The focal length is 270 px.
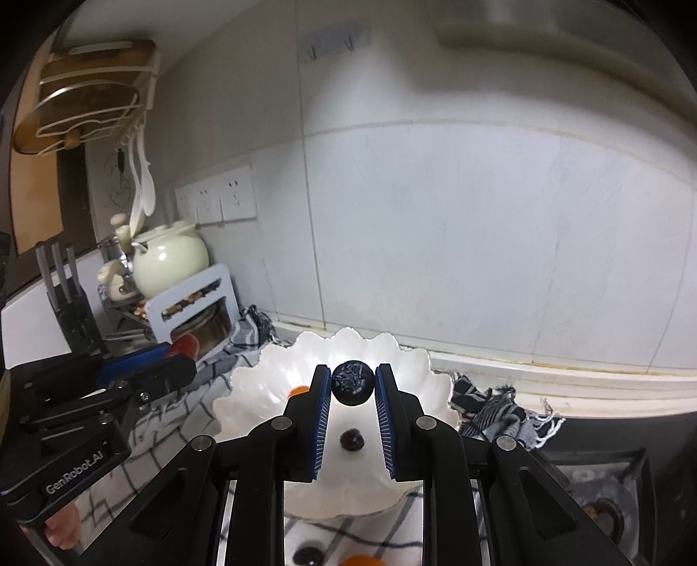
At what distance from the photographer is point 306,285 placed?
43.2 cm

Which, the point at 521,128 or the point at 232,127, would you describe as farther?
the point at 232,127

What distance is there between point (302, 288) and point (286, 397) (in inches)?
7.02

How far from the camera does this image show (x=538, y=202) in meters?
0.24

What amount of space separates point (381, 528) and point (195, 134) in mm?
672

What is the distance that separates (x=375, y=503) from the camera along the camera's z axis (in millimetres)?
185

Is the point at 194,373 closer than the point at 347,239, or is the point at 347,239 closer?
the point at 194,373

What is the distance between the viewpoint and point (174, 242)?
37.4 centimetres

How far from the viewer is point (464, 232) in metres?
0.29

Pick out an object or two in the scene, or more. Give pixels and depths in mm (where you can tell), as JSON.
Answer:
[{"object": "orange fruit", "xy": [299, 390]}, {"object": "dark berry", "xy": [352, 440], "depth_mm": 273}, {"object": "white scalloped bowl", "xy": [244, 392], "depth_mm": 320}]

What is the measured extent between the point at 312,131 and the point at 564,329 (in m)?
0.44

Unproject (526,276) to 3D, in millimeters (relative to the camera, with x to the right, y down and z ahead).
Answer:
(214, -28, 281)

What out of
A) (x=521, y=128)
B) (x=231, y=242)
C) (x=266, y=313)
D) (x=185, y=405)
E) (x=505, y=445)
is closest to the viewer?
(x=505, y=445)

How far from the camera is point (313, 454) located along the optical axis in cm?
7.0

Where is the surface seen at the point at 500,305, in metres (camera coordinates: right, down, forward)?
(0.193, 0.008, 0.312)

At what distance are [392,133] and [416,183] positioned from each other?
7.0cm

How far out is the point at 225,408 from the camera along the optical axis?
0.28m

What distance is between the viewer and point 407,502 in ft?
0.69
